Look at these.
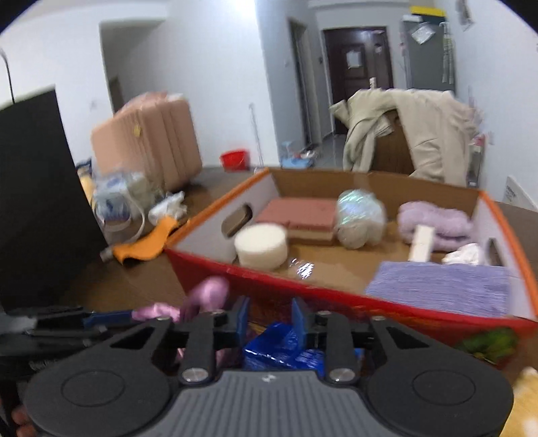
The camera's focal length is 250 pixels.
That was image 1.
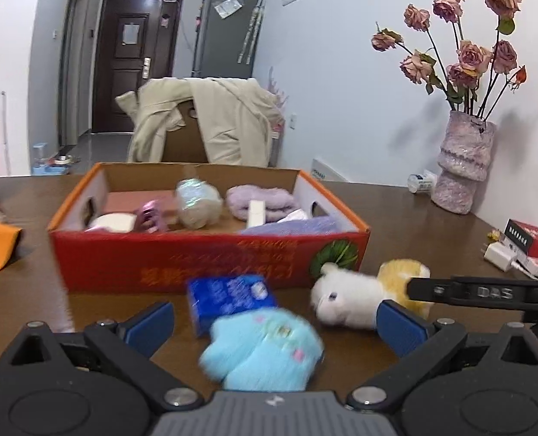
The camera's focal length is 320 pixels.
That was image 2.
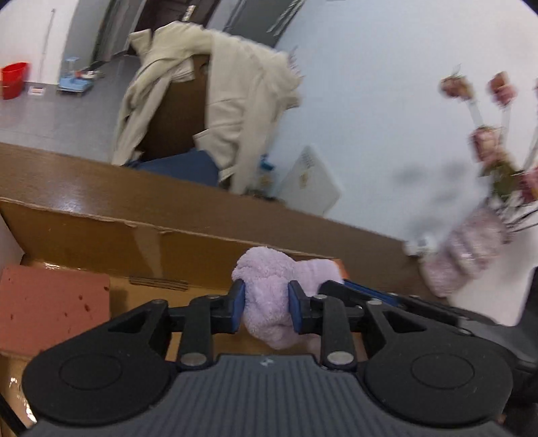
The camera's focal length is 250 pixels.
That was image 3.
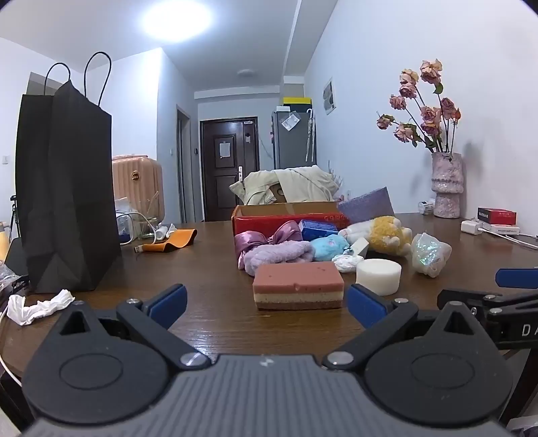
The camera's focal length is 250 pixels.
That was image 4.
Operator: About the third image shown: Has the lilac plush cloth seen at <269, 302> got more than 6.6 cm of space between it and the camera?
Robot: Yes
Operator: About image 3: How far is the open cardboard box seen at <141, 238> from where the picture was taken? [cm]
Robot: The depth is 17.4 cm.
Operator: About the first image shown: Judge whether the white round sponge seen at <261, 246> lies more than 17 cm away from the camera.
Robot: Yes
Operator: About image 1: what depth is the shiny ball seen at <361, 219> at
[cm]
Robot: Looks like 26.6 cm.
